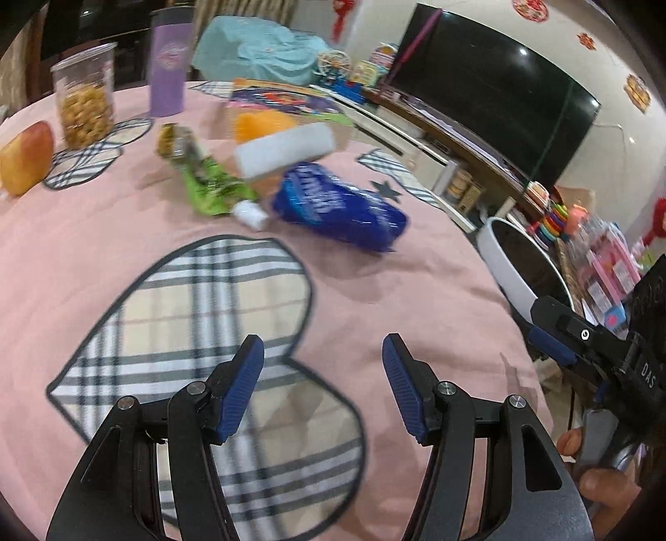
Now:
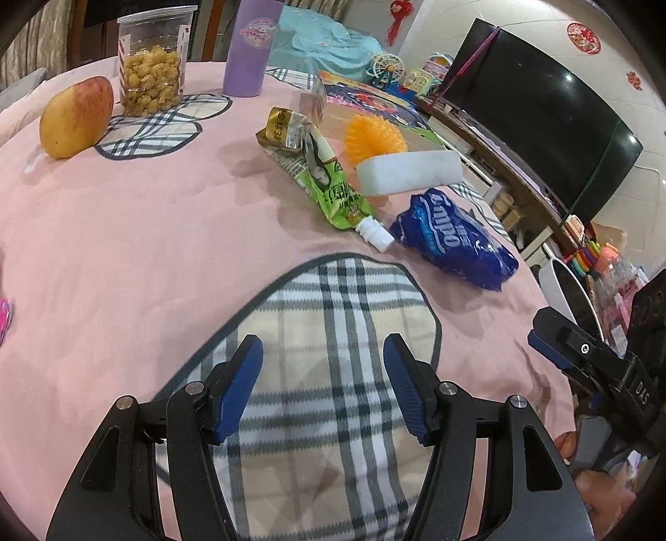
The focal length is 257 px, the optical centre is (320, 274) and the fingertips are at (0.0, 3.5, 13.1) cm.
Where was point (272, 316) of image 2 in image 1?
[147, 293]
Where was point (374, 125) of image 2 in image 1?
[256, 118]
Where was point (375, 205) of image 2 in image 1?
[260, 190]
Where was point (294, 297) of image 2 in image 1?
[167, 277]
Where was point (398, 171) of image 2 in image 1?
[259, 153]
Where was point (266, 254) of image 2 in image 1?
[149, 246]
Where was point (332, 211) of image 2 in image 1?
[208, 202]
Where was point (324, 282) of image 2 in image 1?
[193, 262]
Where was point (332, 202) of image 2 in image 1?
[207, 193]
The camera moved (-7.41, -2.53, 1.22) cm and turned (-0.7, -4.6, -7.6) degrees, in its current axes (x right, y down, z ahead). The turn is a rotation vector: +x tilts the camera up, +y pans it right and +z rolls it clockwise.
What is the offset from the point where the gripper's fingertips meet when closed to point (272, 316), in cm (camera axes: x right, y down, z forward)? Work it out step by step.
Same point in image 1: (147, 293)
Lens distortion: too large to triangulate
Depth by eye ≈ 13.3 cm
Right of the camera = (x - centre x) · depth / focal length = (272 - 320) · 13.3 / 257 = -2.5 cm
Down from the camera = (y - centre y) · depth / focal length = (316 - 274) · 13.3 / 257 = 2.2 cm
From the fingertips = (right, down, depth) - fingertips = (-2.5, 2.2, 13.3) - (0.0, 3.5, 13.1) = (-2.5, -1.3, 0.2) cm
Would closing now pinch that exact spot? maybe
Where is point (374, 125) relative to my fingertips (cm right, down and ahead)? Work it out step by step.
Same point in image 1: (256, 118)
Lens distortion: too large to triangulate
Depth by eye ≈ 21.6 cm
Right of the camera ≈ 5.3 cm
Down from the camera ≈ -14.5 cm
From the fingertips = (right, down, depth) - fingertips = (5.3, -14.5, 21.6) - (0.0, 3.5, 13.1) = (5.3, -18.0, 8.5) cm
Would closing now pinch that exact spot? no
